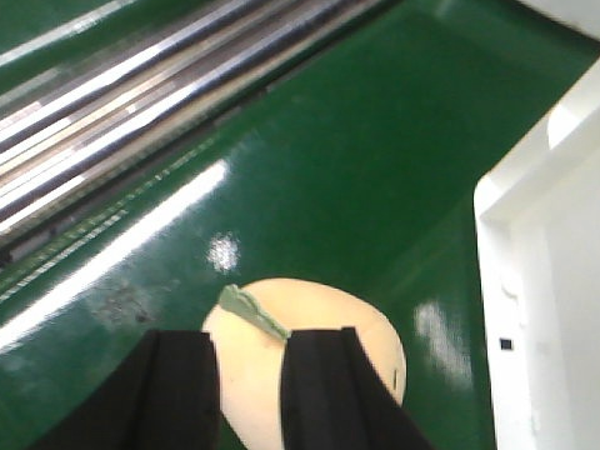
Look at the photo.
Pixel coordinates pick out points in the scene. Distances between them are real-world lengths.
| the point at [376, 186] to the point at [296, 306] dist | 4 in. |
| true distance the point at [569, 174] to the point at [403, 38] | 7 in. |
| depth reading for the point at [504, 35] | 17 in. |
| measured depth of the point at [376, 186] | 15 in. |
| the point at [581, 308] distance to camera | 11 in. |
| which nearer the point at [130, 283] vs the point at [403, 38] | The point at [130, 283]. |
